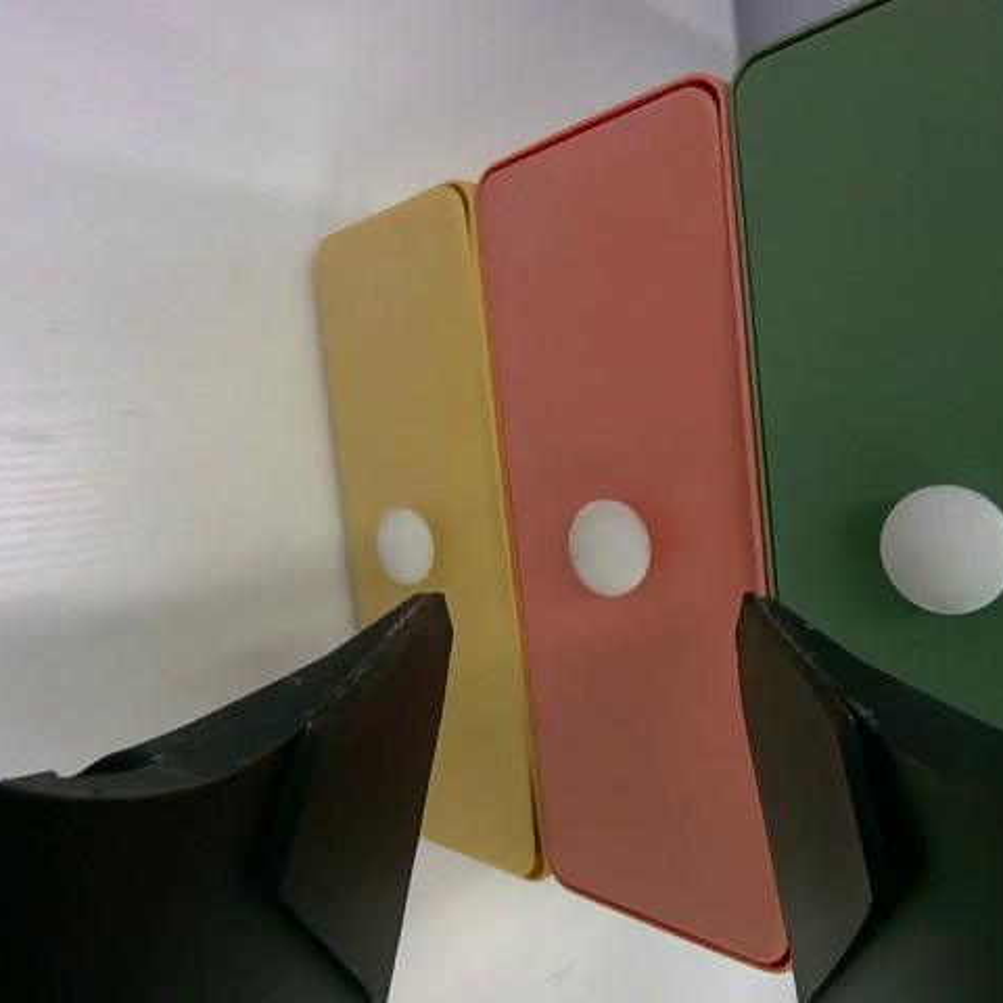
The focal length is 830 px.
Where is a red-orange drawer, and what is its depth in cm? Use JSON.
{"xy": [607, 220], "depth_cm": 17.4}
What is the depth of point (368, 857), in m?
0.10
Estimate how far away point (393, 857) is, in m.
0.11
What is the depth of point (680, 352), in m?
0.17
